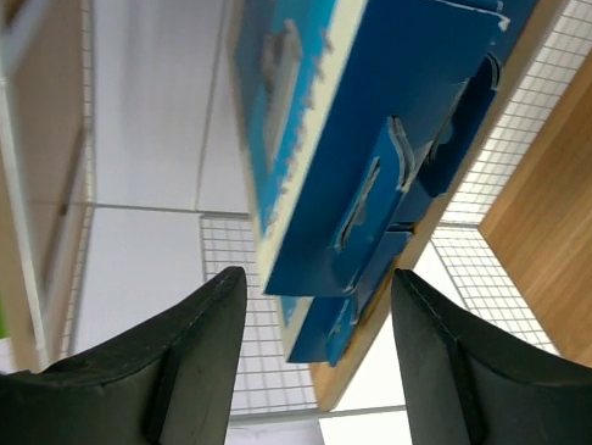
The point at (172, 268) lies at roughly 0.384 m from the camera.
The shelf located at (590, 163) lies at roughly 0.389 m from the camera.
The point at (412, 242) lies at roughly 0.211 m from the camera.
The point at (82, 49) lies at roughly 0.309 m from the camera.
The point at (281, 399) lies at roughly 0.326 m from the camera.
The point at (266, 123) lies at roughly 0.182 m from the camera.
